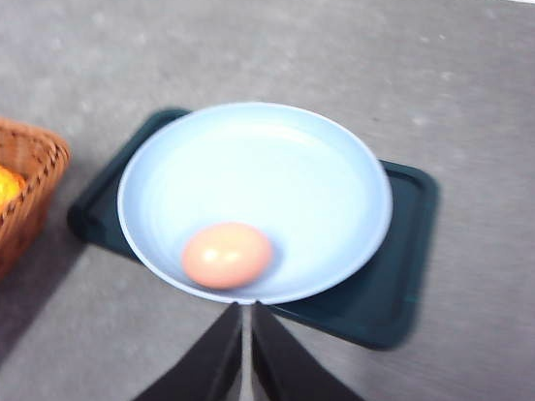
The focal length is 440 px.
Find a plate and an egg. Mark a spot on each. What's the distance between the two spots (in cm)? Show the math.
Plate: pixel (278, 169), depth ≈ 36.8 cm
Egg: pixel (227, 256), depth ≈ 27.2 cm
Difference across the image ≈ 7.4 cm
Depth difference = 36.8 − 27.2 = 9.6 cm
Straight-line distance = √(difference across the image² + depth difference²) = √(7.4² + 9.6²) = 12.1 cm
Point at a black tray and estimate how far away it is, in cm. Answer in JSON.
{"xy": [366, 311], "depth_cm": 28.8}
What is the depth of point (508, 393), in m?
0.257
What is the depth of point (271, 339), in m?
0.098
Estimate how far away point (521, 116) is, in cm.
41.6
